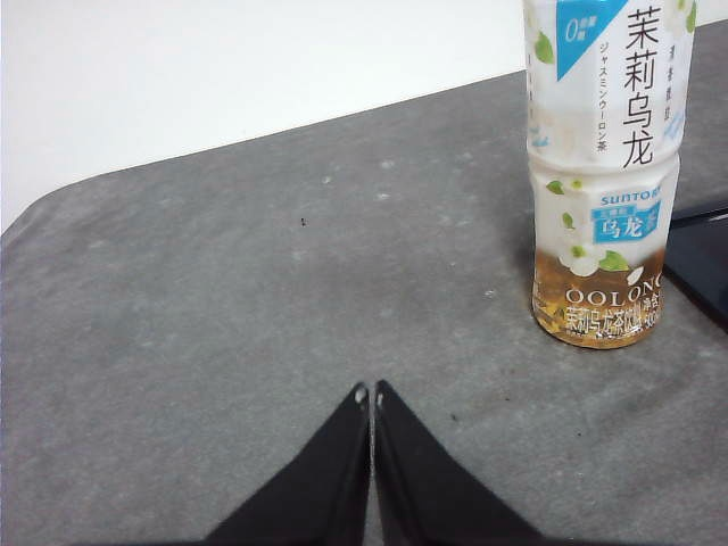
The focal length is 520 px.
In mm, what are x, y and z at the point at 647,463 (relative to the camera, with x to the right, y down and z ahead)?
(114, 79, 216)

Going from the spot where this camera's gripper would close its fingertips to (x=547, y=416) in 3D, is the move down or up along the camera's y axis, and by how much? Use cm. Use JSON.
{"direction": "down", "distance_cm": 3.8}

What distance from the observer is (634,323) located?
252 millimetres

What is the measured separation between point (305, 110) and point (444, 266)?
1.290ft

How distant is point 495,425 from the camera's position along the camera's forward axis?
0.807 ft

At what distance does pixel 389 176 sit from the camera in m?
0.501

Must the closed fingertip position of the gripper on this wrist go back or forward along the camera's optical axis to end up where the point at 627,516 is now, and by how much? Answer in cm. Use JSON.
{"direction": "forward", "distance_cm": 7.7}

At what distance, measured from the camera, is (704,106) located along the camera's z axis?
0.483 m

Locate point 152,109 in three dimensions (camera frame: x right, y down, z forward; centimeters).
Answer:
(-27.4, -20.5, 64.8)

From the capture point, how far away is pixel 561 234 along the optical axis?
0.235 meters

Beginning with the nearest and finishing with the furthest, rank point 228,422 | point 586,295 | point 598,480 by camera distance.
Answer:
point 598,480
point 586,295
point 228,422

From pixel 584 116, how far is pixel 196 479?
0.789 feet

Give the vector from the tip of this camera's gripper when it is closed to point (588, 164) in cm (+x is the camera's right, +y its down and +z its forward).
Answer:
(8.6, -7.4, 8.5)

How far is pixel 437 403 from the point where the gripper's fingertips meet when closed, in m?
0.149

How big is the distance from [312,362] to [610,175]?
0.189 meters

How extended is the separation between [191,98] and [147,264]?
28.4 centimetres

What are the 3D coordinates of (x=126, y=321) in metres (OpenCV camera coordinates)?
(-0.183, 0.036, 0.387)

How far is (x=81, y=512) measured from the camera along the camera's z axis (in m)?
0.254

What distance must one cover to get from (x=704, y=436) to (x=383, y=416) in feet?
0.613

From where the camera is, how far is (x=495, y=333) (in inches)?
11.64

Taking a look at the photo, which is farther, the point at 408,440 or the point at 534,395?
the point at 534,395

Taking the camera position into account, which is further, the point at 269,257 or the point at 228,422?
the point at 269,257

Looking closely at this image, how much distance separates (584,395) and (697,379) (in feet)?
0.171

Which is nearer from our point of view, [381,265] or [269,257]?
[381,265]

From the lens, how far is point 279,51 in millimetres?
625

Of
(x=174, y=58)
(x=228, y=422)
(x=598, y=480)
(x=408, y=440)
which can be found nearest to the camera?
(x=408, y=440)

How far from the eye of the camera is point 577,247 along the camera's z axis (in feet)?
0.770
